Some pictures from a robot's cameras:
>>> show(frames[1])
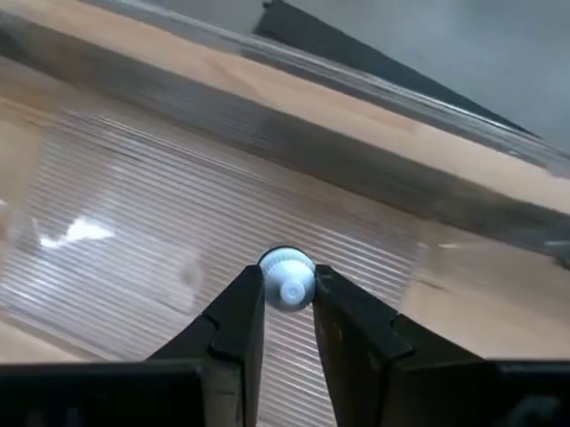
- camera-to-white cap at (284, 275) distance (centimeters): 10.5
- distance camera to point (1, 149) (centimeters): 19.9
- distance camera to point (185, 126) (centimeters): 19.9
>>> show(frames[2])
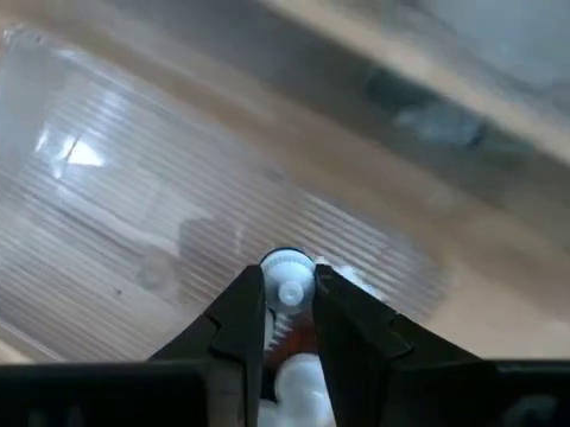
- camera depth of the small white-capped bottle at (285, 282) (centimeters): 10.2
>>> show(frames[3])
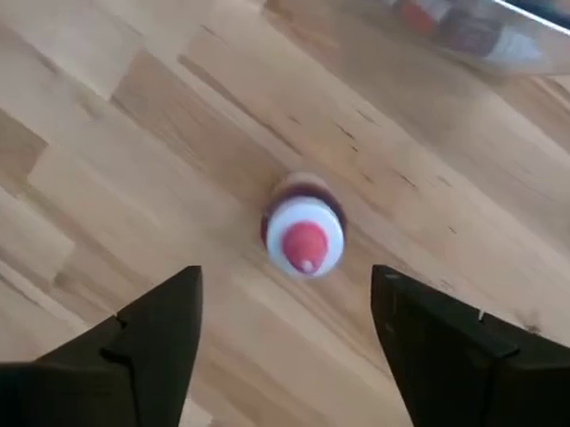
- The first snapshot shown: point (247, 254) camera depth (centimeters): 19.5
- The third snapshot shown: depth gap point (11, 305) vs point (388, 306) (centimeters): 15.2
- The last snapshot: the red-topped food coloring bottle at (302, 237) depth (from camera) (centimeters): 12.6
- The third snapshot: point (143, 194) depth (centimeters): 23.0
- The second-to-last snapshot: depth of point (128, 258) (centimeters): 15.3
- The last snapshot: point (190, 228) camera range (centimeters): 23.3
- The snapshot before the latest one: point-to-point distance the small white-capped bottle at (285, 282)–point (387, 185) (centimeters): 6.7
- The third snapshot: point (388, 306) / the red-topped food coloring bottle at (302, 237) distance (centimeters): 4.0
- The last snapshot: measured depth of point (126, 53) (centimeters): 21.4
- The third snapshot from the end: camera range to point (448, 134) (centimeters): 19.3
